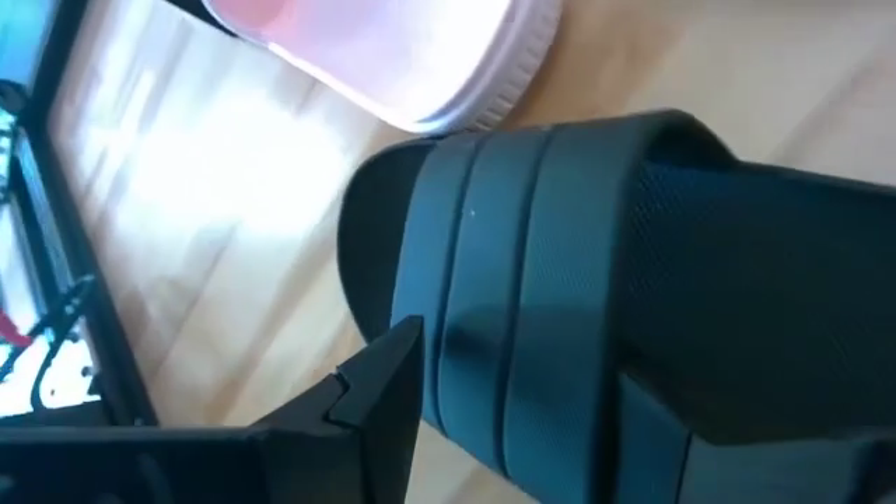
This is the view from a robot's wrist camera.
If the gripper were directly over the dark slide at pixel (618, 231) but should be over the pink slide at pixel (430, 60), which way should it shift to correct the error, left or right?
left
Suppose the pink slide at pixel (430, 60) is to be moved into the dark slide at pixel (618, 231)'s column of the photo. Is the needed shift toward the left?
no
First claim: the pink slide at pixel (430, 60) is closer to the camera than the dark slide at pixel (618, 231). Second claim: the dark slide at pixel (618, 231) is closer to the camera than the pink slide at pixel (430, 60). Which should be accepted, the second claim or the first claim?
the second claim
